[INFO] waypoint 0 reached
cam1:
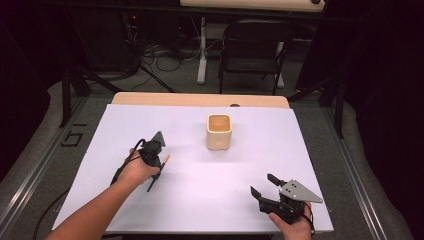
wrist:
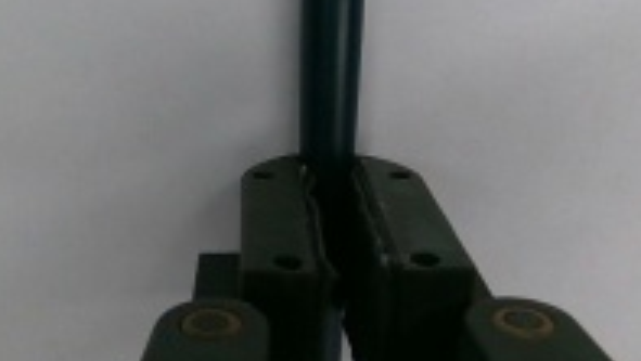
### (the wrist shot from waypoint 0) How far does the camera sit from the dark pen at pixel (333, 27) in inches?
3.6

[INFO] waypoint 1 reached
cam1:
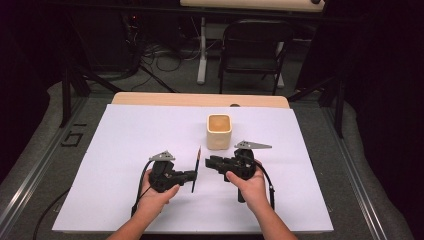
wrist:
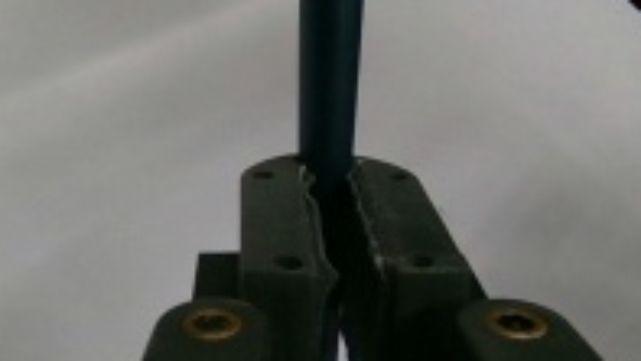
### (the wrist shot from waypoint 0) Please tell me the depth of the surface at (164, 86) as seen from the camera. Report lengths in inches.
3.8

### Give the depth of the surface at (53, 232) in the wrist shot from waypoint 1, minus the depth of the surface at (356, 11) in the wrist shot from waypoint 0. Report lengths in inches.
2.9

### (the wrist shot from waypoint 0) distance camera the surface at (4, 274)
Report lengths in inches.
3.9

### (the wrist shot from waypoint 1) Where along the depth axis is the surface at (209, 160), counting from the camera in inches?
8.1

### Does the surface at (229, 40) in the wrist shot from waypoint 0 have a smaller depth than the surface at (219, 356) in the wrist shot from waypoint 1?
no

